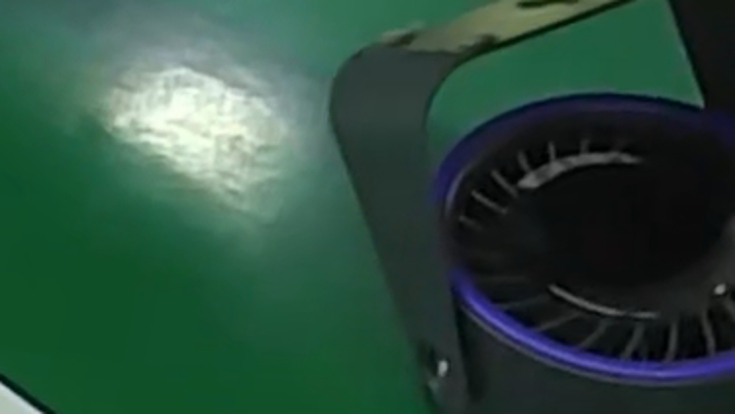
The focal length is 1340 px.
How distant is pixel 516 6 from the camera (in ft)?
1.579

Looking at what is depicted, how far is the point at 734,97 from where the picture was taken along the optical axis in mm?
506

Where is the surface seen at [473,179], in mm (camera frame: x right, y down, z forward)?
(38, -10, 485)

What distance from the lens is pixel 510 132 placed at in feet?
1.657

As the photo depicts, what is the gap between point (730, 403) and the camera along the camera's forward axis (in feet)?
1.486

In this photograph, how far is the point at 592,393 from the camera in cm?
45.6

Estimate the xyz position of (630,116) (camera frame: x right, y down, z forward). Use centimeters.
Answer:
(9.8, -3.4, 50.5)

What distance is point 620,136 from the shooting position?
0.501 meters

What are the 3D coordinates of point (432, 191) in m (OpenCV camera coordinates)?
(0.022, -0.006, 0.466)

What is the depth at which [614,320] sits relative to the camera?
44.2 centimetres

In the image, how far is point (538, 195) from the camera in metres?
0.491

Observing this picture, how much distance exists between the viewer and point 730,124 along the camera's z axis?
49.6 centimetres
